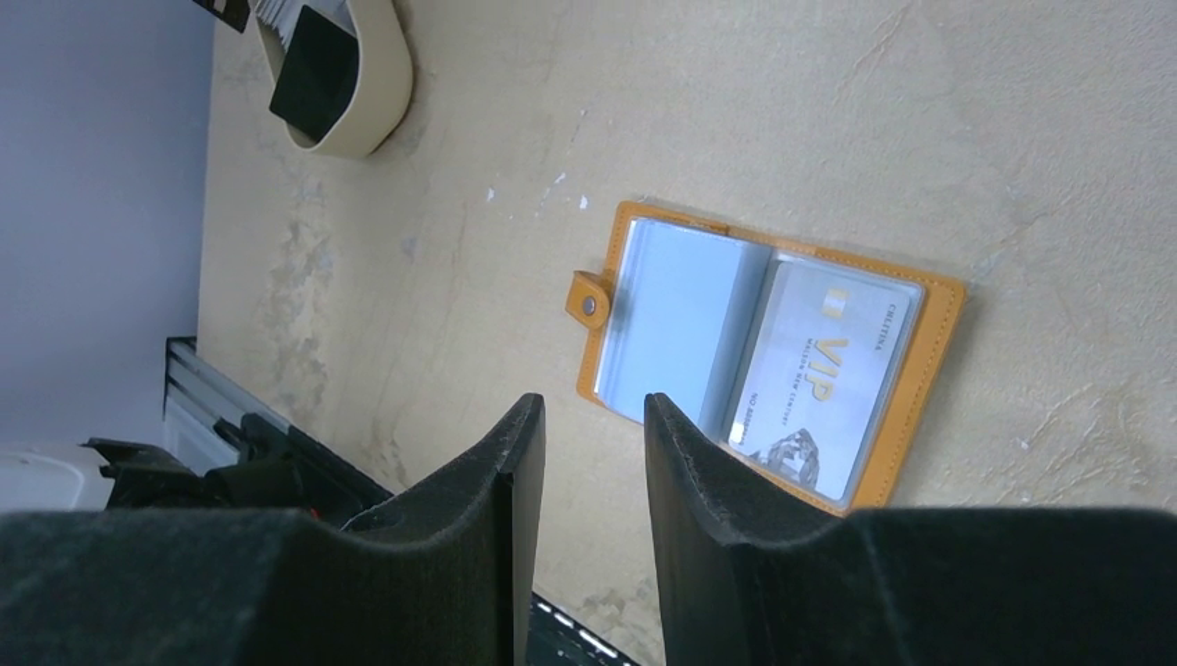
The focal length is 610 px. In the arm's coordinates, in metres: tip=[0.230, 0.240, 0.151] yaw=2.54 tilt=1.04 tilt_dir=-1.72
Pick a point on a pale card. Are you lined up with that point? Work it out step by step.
Pale card: at (820, 382)
Where the gripper would land if lowered straight down: (779, 376)
Offset right in the picture ≈ 0.018 m
Offset up in the picture ≈ -0.002 m
Picture right, in the arm's axes = (cos(yaw), sin(yaw)) = (cos(2.54), sin(2.54)) = (-0.824, 0.566)
Picture up, in the arm's axes = (-sin(yaw), cos(yaw)) = (-0.566, -0.824)
Move = offset right × picture right + offset up × picture up = 0.018 × (-0.824, 0.566) + (-0.002) × (-0.566, -0.824) = (-0.014, 0.012) m
Goal = tip + move = (0.230, 0.240) + (-0.014, 0.012) = (0.216, 0.252) m
Distance to move = √((-0.014)² + 0.012²) = 0.018 m
Lined up (within 0.02 m)? 0.018 < 0.02, so yes
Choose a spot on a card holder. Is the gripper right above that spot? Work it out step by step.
Card holder: at (888, 459)
Where the gripper would land if lowered straight down: (779, 376)
Offset right in the picture ≈ 0.043 m
Offset up in the picture ≈ -0.030 m
Picture right, in the arm's axes = (cos(yaw), sin(yaw)) = (cos(2.54), sin(2.54)) = (-0.824, 0.566)
Picture up, in the arm's axes = (-sin(yaw), cos(yaw)) = (-0.566, -0.824)
Move = offset right × picture right + offset up × picture up = 0.043 × (-0.824, 0.566) + (-0.030) × (-0.566, -0.824) = (-0.018, 0.049) m
Goal = tip + move = (0.230, 0.240) + (-0.018, 0.049) = (0.212, 0.289) m
Distance to move = √((-0.018)² + 0.049²) = 0.052 m
Lined up (within 0.02 m)? 0.052 ≥ 0.02, so no
